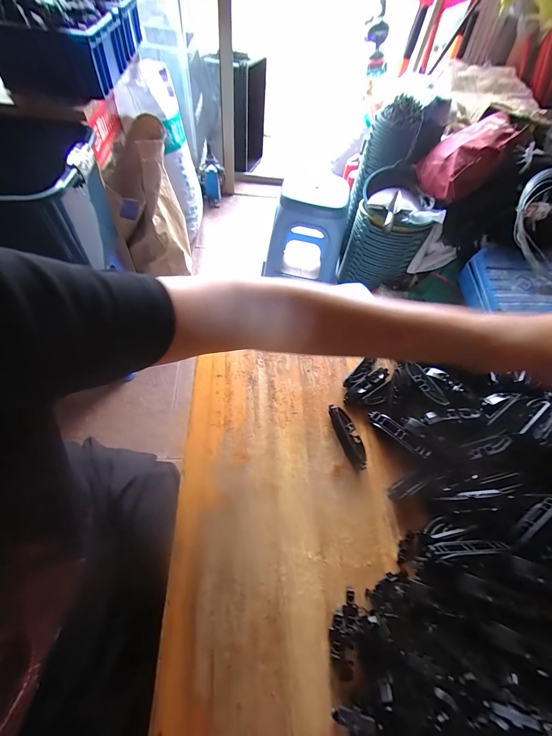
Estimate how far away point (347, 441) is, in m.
0.338
